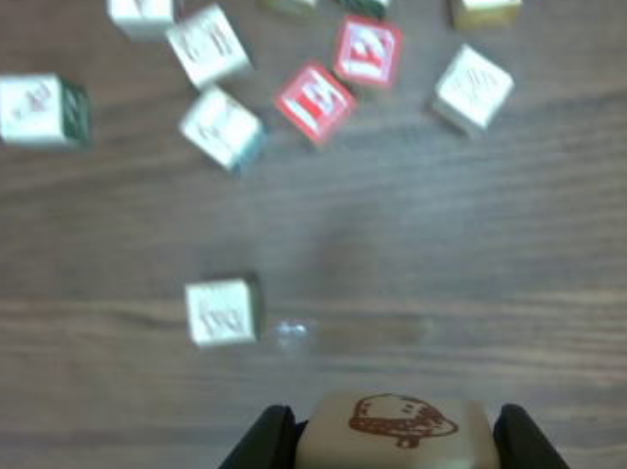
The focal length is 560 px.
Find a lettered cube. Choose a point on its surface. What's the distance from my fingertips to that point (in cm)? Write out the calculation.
Where the fingertips would meet: pixel (373, 441), depth ≈ 9.5 cm
Lettered cube: pixel (203, 38), depth ≈ 27.6 cm
Ahead = object depth − fingertip depth = 27.6 − 9.5 = 18.1 cm
Right of the fingertips ≈ -8.6 cm
Down from the fingertips ≈ -13.5 cm
Total distance = √(ahead² + right² + down²) = √(18.1² + (-8.6)² + (-13.5)²) = 24.2 cm
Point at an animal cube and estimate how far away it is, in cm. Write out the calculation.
Pixel: (474, 86)
Edges: (443, 74), (496, 109)
Apparent size = √((496 − 443)² + (109 − 74)²) = 64 px
True size ≈ 3.2 cm
Distance from the camera = focal length × true size ÷ apparent size = 560 × 3.2 ÷ 64 = 28.0 cm
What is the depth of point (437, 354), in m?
0.318
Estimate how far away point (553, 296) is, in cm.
32.0
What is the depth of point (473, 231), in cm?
31.7
